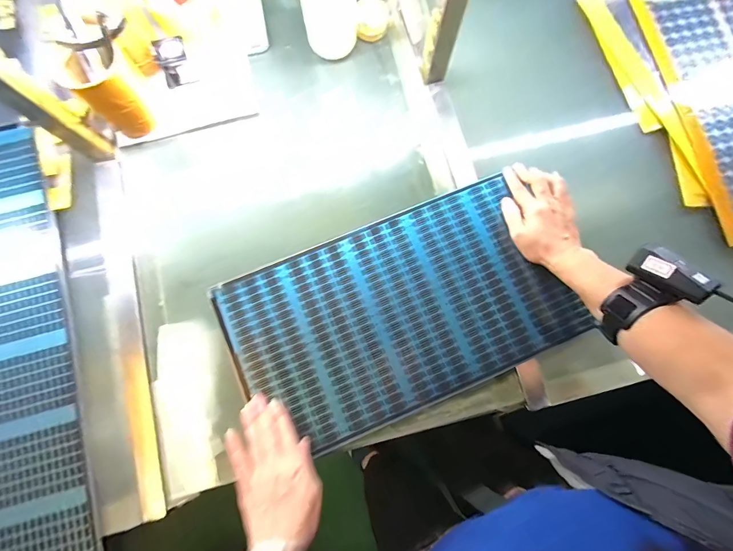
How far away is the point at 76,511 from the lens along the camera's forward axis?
40.4cm

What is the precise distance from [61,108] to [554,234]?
2.101ft

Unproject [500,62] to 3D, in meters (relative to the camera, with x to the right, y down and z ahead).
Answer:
(0.272, -0.434, 0.667)

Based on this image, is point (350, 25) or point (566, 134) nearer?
point (350, 25)

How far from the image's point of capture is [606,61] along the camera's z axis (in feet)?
1.80

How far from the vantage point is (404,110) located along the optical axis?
515 millimetres

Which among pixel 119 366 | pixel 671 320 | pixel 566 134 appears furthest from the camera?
pixel 566 134

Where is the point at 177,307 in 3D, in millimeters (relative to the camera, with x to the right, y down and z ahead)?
(-263, 45, 456)

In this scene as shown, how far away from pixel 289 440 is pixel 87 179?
47.0 centimetres

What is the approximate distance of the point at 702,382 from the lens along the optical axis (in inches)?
11.63

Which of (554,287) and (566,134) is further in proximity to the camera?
(566,134)

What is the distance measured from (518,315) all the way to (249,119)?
1.637ft

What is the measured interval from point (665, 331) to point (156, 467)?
1.964ft

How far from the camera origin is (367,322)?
44.5cm

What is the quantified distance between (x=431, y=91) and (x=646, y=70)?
0.35 m

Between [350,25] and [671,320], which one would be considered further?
[350,25]

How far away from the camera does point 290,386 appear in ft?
1.41

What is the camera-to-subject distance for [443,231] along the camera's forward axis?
1.546 feet

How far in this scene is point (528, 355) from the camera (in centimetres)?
43.9

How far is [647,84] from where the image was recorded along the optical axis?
521mm

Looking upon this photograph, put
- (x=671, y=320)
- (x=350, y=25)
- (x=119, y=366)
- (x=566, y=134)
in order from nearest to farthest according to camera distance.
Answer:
(x=671, y=320) < (x=119, y=366) < (x=350, y=25) < (x=566, y=134)

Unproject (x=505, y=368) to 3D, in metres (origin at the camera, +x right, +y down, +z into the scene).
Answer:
(0.185, 0.123, 0.437)

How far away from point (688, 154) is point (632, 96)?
12.5cm
